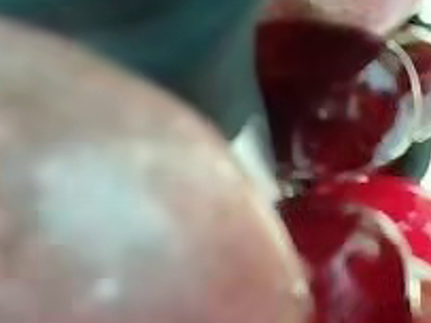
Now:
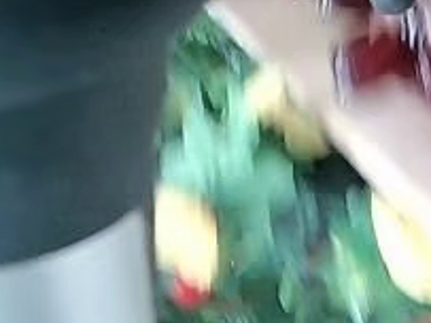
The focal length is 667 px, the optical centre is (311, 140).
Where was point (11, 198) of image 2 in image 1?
moved
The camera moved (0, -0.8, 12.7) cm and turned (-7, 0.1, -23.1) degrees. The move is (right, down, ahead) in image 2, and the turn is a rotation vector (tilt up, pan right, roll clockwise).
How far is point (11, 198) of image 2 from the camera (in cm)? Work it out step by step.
Match in image 1: it moved, so can't triangulate
Depth by eye ~ 7.0 cm
